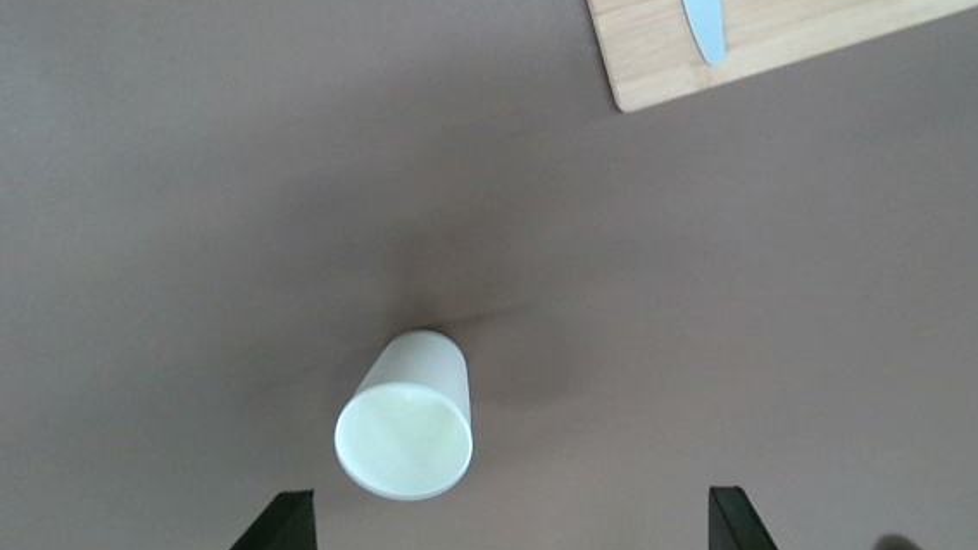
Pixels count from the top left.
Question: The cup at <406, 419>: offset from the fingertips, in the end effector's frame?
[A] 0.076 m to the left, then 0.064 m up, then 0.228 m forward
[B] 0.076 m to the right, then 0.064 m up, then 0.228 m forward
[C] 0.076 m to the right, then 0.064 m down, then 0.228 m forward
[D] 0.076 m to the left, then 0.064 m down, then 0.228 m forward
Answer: D

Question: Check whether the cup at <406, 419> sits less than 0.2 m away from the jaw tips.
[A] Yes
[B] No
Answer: B

